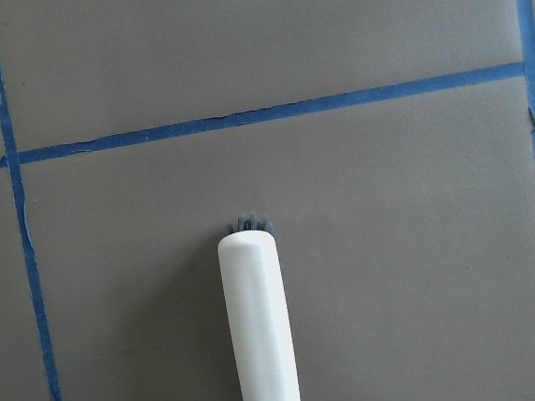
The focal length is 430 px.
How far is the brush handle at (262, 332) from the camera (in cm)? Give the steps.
Physical size ~ 4.0 cm
Opposite edges: (231, 338), (289, 328)
Size in the image = sqrt((289 - 231)**2 + (338 - 328)**2) = 59 px
Depth = focal length * physical size / size in the image = 430 * 4.0 / 59 = 29.2 cm
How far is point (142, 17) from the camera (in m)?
0.34
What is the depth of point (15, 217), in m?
0.36
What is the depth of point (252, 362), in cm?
28.4
